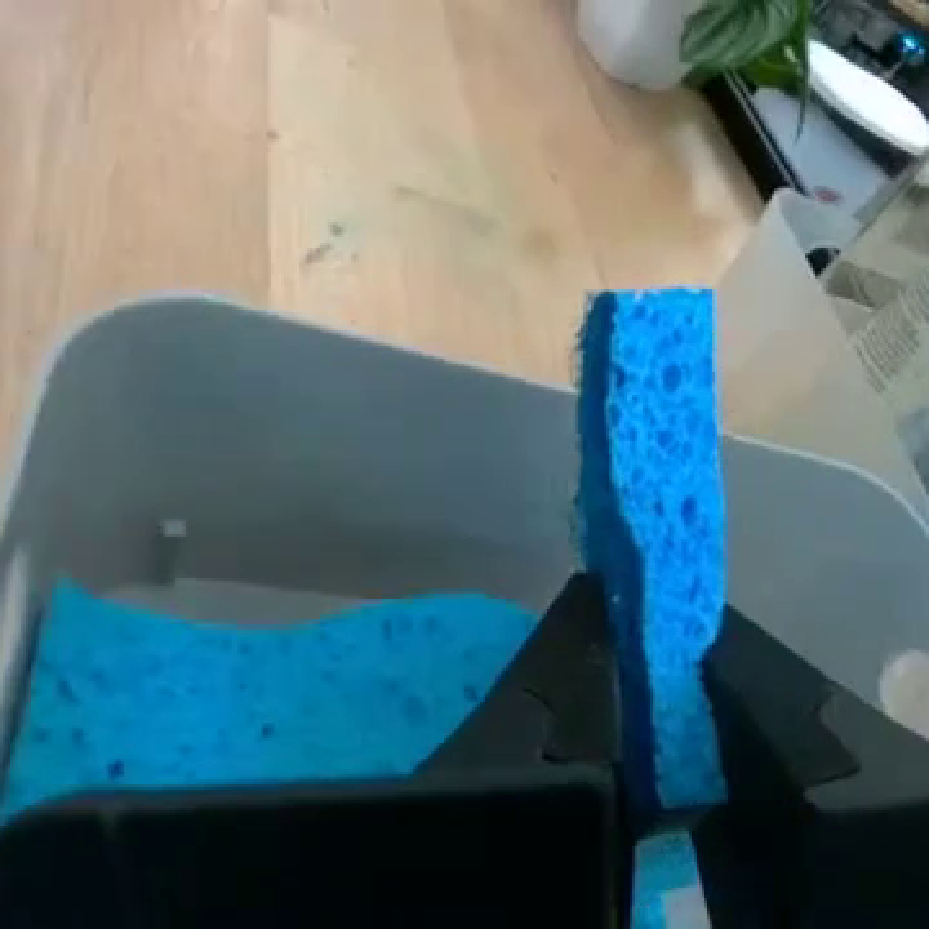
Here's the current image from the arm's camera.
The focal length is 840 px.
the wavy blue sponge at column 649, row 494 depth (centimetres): 9
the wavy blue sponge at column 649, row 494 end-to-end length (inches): 2
